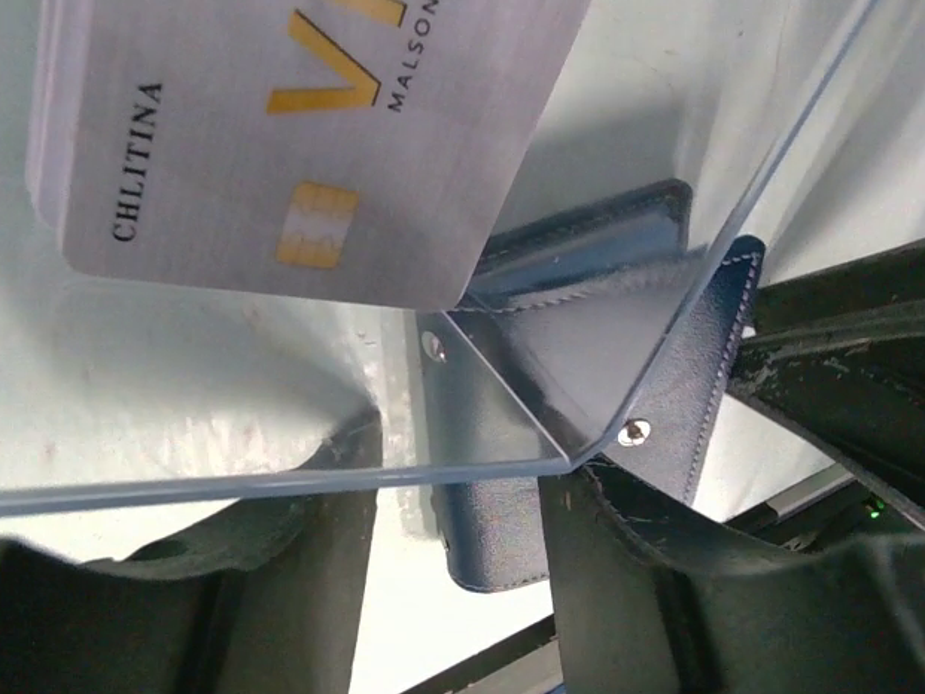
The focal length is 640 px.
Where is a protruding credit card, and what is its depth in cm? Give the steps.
Position in the image: (298, 133)
Opposite edges: (39, 148), (525, 148)
Size in the image = 525 - 39 = 486 px
Actual size ≈ 7.0 cm
Distance from the camera = focal length * actual size / size in the image = 640 * 7.0 / 486 = 9.2 cm
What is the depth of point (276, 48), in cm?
8.1
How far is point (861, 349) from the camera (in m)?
0.15
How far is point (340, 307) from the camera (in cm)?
12.7
